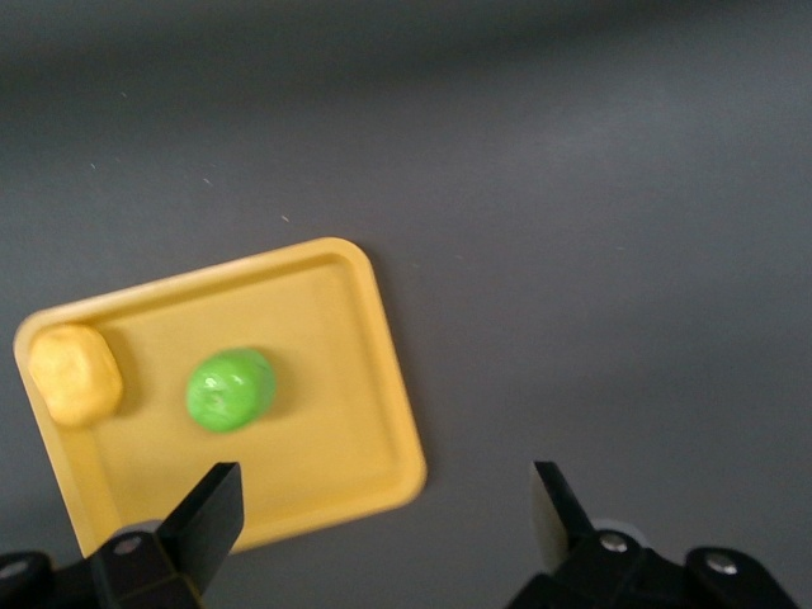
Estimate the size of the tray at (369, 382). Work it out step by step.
Actual size ~ 33.7 cm
Edge pixels: (49, 456), (397, 362)
Size in pixels = sqrt((397 - 49)**2 + (456 - 362)**2) = 360 px
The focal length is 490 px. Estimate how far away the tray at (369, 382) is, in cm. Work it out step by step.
Distance from the camera = focal length * actual size / size in pixels = 490 * 33.7 / 360 = 45.9 cm
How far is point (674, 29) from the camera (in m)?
0.487
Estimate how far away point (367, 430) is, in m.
0.498
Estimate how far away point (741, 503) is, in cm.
53.4
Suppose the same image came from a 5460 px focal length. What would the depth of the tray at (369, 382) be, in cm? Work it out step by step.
Distance from the camera = focal length * actual size / size in pixels = 5460 * 33.7 / 360 = 511.1 cm
